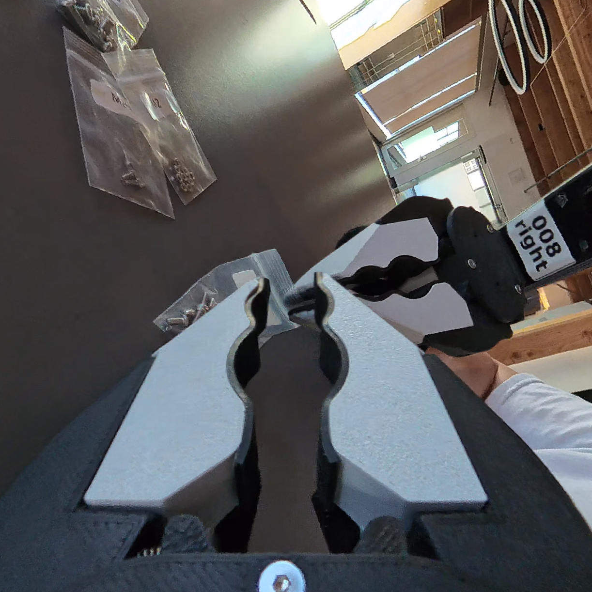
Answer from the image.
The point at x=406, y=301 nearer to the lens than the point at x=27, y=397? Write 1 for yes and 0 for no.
0

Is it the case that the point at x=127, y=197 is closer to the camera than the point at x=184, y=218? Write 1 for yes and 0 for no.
1

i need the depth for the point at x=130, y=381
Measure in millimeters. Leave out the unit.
87

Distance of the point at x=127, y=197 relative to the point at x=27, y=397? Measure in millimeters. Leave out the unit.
81

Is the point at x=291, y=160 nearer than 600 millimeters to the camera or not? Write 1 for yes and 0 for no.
1

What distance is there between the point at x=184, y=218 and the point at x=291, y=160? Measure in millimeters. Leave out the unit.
181

